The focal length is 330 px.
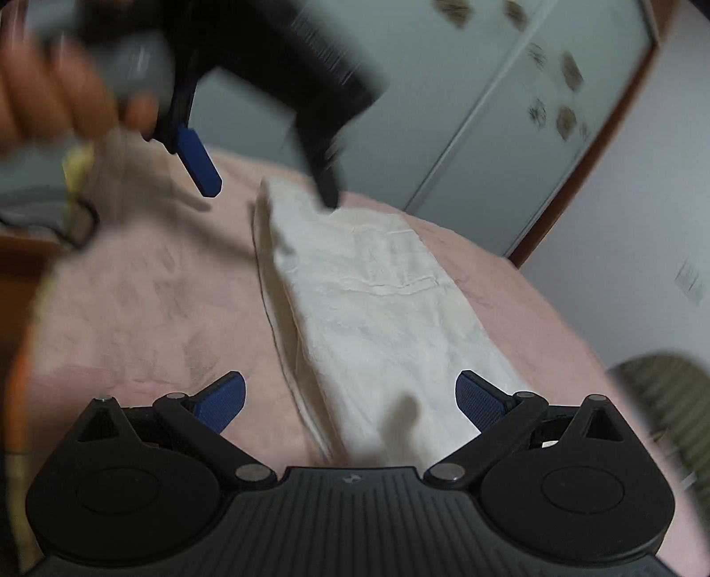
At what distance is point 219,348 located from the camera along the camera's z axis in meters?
0.18

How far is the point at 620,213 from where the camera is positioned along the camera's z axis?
42.77 inches

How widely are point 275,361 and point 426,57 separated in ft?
3.02

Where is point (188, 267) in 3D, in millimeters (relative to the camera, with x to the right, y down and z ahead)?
(-123, -27, 216)

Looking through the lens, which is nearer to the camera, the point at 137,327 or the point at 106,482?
the point at 106,482

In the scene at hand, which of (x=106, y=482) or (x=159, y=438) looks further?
(x=159, y=438)

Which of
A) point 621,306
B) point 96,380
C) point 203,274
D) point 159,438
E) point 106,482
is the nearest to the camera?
point 106,482

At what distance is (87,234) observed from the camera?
0.570 ft

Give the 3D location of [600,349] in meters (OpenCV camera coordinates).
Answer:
(1.005, 0.183, 1.115)

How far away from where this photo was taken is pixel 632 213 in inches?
41.25

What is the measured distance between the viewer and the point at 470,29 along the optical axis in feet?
2.20

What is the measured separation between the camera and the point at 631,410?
96.7cm

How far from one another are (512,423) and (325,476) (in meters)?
0.05

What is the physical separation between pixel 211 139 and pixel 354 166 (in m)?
0.44

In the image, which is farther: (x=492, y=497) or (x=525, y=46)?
(x=525, y=46)

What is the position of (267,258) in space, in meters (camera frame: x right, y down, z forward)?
(-0.073, -0.037, 0.257)

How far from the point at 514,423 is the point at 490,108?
3.788 ft

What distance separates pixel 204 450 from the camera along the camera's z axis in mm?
63

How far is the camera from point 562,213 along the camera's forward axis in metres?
1.26

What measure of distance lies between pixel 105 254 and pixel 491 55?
43.78 inches

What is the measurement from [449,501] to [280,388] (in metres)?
0.15

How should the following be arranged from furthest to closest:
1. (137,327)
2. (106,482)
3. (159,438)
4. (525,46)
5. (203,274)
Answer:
(525,46)
(203,274)
(137,327)
(159,438)
(106,482)

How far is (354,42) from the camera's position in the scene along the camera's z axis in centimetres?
61.7
